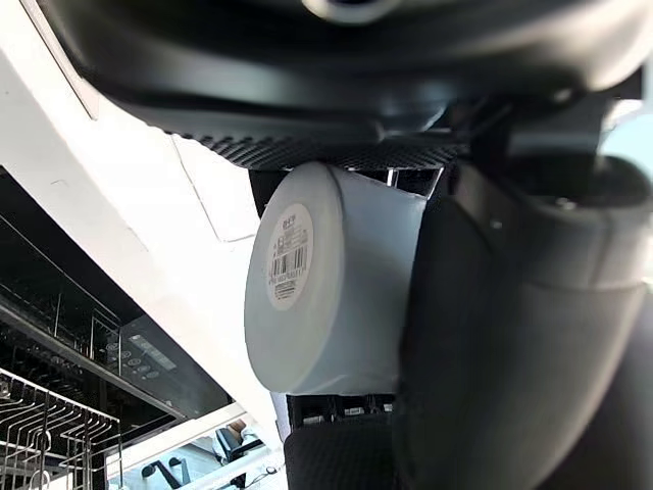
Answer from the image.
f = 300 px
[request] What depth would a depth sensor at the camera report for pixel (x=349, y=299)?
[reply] 6.7 centimetres.
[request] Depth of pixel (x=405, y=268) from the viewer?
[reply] 7.2 centimetres.
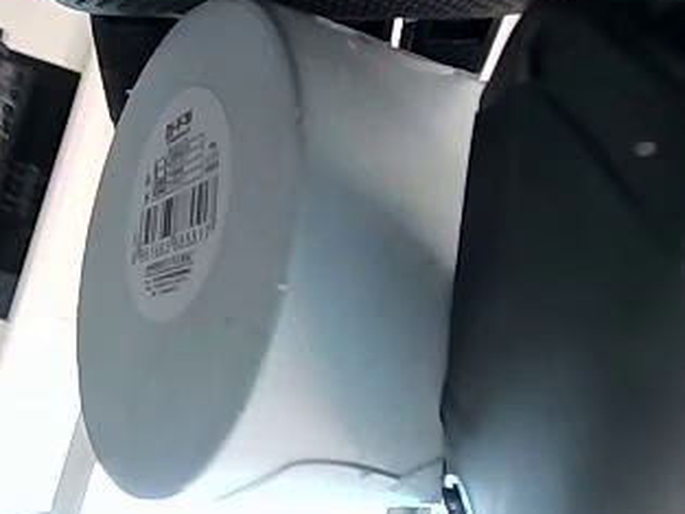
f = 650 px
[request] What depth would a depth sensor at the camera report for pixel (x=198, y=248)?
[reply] 8.0 centimetres.
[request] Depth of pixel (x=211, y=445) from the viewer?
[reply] 7.0 centimetres.
